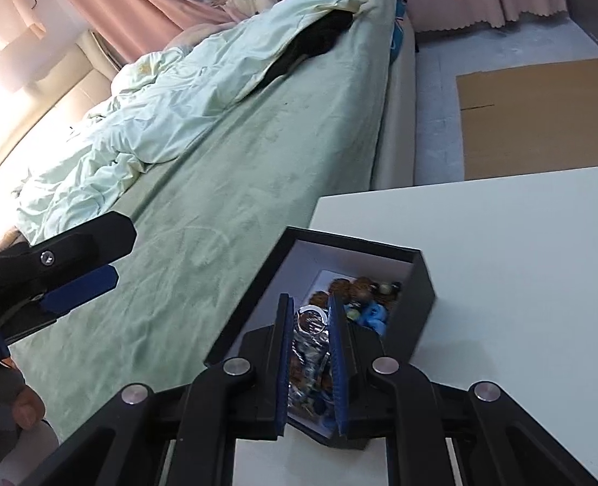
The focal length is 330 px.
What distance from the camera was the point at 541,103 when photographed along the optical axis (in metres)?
0.791

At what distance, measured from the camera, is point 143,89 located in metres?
1.228

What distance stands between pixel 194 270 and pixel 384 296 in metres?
0.246

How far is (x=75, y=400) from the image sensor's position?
0.360 m

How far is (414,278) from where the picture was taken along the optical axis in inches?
6.91

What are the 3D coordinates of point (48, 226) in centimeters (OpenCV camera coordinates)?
(-79.7, -3.7, 83.8)

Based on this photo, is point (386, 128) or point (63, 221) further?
point (63, 221)

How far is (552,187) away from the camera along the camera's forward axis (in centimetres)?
20.7

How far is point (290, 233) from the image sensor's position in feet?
0.810

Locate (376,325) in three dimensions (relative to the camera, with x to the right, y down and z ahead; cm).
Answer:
(4.8, 5.2, 19.9)

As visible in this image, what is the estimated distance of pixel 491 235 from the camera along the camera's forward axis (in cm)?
22.0

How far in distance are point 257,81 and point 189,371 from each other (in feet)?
1.892

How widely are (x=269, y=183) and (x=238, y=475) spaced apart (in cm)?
32.8

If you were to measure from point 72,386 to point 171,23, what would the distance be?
2.019 meters

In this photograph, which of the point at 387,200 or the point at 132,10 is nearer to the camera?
the point at 387,200

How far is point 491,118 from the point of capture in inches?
34.64

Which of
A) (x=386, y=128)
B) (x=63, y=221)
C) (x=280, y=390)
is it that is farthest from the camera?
(x=63, y=221)

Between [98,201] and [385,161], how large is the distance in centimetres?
72.9

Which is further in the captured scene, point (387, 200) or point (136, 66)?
point (136, 66)

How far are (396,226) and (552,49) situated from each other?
1.352 meters

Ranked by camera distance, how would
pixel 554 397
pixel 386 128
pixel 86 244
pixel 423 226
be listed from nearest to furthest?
1. pixel 86 244
2. pixel 554 397
3. pixel 423 226
4. pixel 386 128

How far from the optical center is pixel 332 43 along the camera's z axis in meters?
0.638

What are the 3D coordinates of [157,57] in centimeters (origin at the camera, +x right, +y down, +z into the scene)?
(-62.3, -79.4, 119.0)
